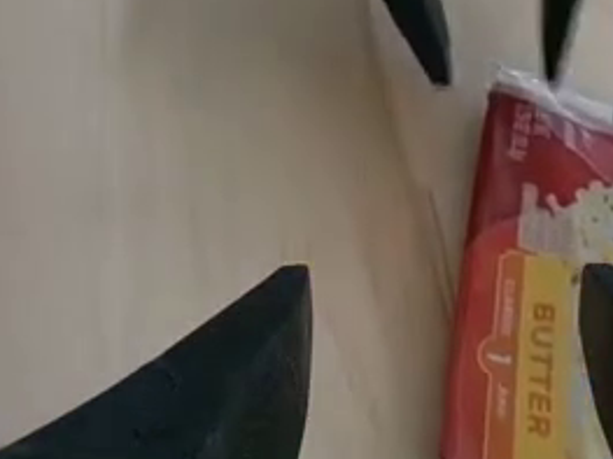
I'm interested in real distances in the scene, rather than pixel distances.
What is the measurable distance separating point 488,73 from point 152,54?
10.6cm

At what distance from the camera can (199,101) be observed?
0.219 meters

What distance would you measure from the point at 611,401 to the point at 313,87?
15.3 centimetres

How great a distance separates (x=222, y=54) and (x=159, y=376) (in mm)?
167

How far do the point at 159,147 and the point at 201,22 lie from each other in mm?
45

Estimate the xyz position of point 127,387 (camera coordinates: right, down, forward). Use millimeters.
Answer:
(-16, 14, 72)

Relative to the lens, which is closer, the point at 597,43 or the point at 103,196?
the point at 103,196

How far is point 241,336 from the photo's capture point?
0.083 metres

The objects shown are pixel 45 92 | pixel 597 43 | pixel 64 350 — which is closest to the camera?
pixel 64 350

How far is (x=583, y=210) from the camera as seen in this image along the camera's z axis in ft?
0.689

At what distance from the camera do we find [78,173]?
0.204m

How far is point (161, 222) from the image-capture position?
0.665 ft

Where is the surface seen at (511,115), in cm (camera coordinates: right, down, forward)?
(6.1, -3.4, 21.9)

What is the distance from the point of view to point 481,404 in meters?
0.181

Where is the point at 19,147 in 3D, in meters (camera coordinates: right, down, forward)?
(-0.074, -0.022, 0.204)

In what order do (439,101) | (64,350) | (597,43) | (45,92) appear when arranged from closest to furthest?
(64,350)
(45,92)
(439,101)
(597,43)

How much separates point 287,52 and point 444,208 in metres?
0.068

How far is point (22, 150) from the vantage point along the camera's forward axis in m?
0.204

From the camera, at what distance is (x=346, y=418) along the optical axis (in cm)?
19.2

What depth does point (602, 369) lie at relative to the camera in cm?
9.7

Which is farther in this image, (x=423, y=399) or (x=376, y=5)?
(x=376, y=5)

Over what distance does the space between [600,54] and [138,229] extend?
0.168 meters

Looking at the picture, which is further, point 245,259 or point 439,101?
point 439,101
